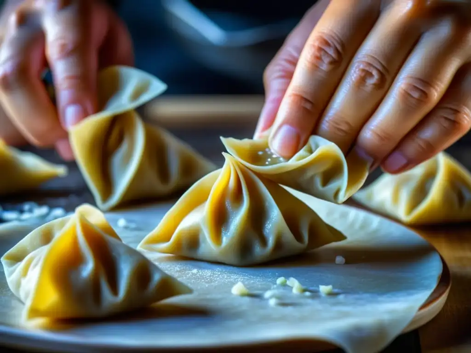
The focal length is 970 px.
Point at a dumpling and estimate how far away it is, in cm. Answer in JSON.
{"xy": [238, 221], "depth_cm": 39.5}
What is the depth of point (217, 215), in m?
0.40
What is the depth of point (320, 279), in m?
0.38
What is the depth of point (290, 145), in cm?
40.3
